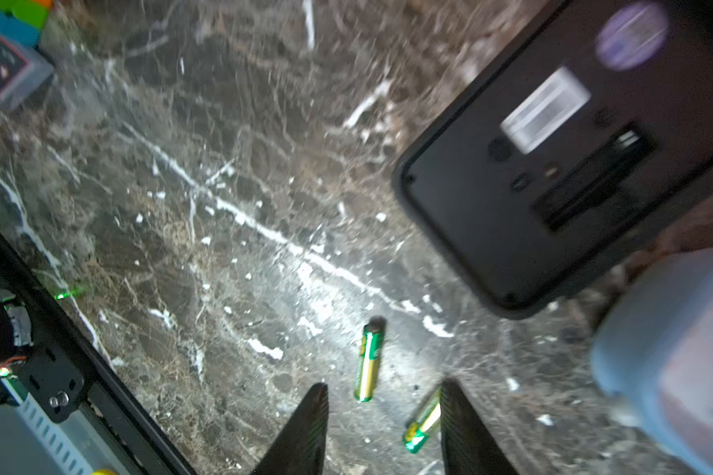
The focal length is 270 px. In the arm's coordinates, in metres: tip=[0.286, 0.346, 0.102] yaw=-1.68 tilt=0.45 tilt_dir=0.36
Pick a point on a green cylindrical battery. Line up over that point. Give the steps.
Green cylindrical battery: at (373, 332)
Spot straight below the gripper: (412, 312)
Error right in the picture ≈ -0.026 m
Error up in the picture ≈ -0.014 m
Picture right, in the arm's axes = (cos(yaw), sin(yaw)) = (cos(-1.68), sin(-1.68)) = (-0.109, -0.994)
Picture up, in the arm's axes = (-sin(yaw), cos(yaw)) = (0.994, -0.109)
Move = error right * picture right + error up * picture up = -0.026 * (-0.109, -0.994) + (-0.014) * (0.994, -0.109) = (-0.011, 0.027) m
New position = tip + move = (0.286, 0.346) + (-0.011, 0.027) = (0.275, 0.373) m
Distance to move = sqrt((-0.011)^2 + 0.027^2) = 0.029 m
Lined up already (within 0.02 m)? 0.029 >= 0.02, so no
